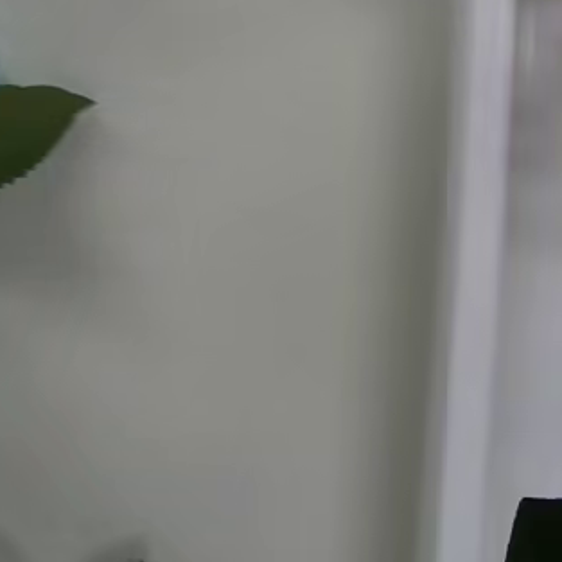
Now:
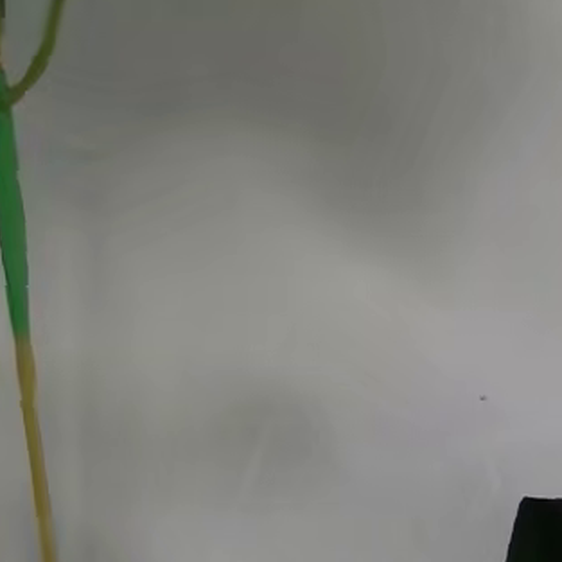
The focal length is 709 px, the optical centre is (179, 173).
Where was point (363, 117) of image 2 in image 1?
[41, 205]
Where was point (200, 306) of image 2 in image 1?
[0, 303]
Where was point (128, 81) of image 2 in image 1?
out of view
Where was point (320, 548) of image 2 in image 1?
[72, 414]
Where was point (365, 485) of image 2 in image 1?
[82, 376]
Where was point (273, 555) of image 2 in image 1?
[54, 422]
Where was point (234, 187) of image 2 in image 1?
[2, 247]
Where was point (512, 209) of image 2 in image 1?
[105, 229]
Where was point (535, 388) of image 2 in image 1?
[137, 310]
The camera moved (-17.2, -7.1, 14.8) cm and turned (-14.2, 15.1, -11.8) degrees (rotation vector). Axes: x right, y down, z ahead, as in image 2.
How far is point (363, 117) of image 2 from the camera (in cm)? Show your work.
Match in image 1: (41, 205)
Lens distortion: small
With the camera's turn undone = (41, 205) rotated by (14.2, -15.1, 11.8) degrees = (-160, -32)
Shift in x = -160 - 363 = -523 px
Pixels from centre = -160 - 179 = -339 px
Depth = (focal length · move right - pixels from centre · move ahead) / shift = (709 · (-17.2) - (-339) · 14.8) / (-523) = (-12194.8 - (-5017.2)) / (-523) = -7177.6 / (-523) = 13.7 cm
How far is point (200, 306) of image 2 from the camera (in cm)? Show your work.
Match in image 1: (0, 303)
Lens distortion: small
With the camera's turn undone = (0, 303) rotated by (14.2, -15.1, 11.8) degrees = (-223, 66)
Shift in x = -223 - 200 = -423 px
Pixels from centre = -223 - 179 = -402 px
Depth = (focal length · move right - pixels from centre · move ahead) / shift = (709 · (-17.2) - (-402) · 14.8) / (-423) = (-12194.8 - (-5949.6)) / (-423) = -6245.2 / (-423) = 14.8 cm
